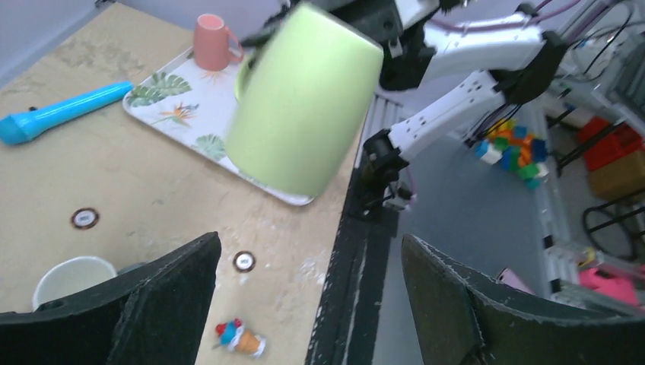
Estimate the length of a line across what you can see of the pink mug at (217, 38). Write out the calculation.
Actual span ≈ 9.8 cm
Edge pixels: (193, 50), (232, 32)
Span in pixels = √((232 - 193)² + (50 - 32)²) = 43 px
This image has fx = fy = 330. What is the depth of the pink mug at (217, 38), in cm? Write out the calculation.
Depth = focal length · actual span / span in pixels = 330 · 9.8 / 43 = 75.2 cm
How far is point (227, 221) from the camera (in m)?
0.607
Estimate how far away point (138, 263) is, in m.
0.527
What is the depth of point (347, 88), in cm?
19.3
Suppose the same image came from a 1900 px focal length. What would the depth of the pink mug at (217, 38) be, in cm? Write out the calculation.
Depth = focal length · actual span / span in pixels = 1900 · 9.8 / 43 = 433.0 cm
